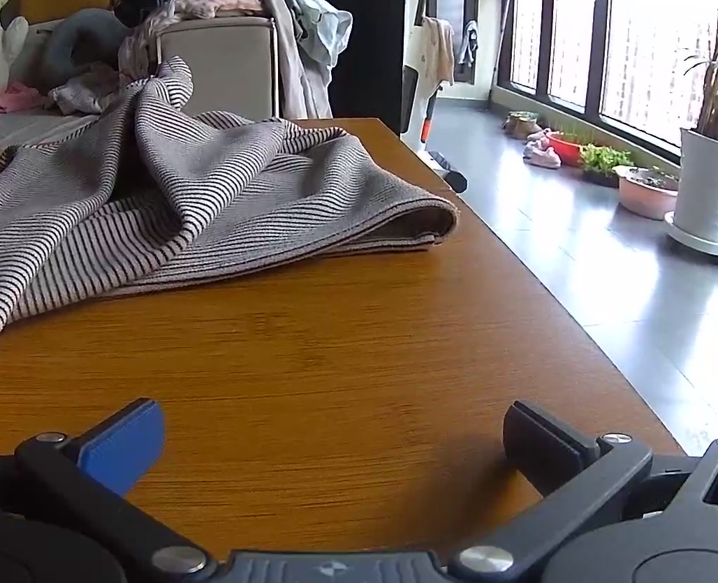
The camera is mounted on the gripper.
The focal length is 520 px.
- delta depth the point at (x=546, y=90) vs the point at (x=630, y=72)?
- The additional distance from the camera to the point at (x=546, y=90), beyond the point at (x=630, y=72), is 94.6 centimetres.
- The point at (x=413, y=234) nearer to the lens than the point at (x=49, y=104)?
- Yes
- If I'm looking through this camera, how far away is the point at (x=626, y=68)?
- From the viewpoint of this photo, the point at (x=626, y=68) is 247.4 centimetres away.
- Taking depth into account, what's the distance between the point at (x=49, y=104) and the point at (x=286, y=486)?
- The distance from the point at (x=49, y=104) to the point at (x=286, y=486) is 142.3 centimetres.
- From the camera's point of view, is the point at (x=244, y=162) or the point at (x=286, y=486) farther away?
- From the camera's viewpoint, the farther of the point at (x=286, y=486) and the point at (x=244, y=162) is the point at (x=244, y=162).
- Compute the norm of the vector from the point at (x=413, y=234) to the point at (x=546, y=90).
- The distance from the point at (x=413, y=234) to the point at (x=546, y=90) is 368.6 centimetres.
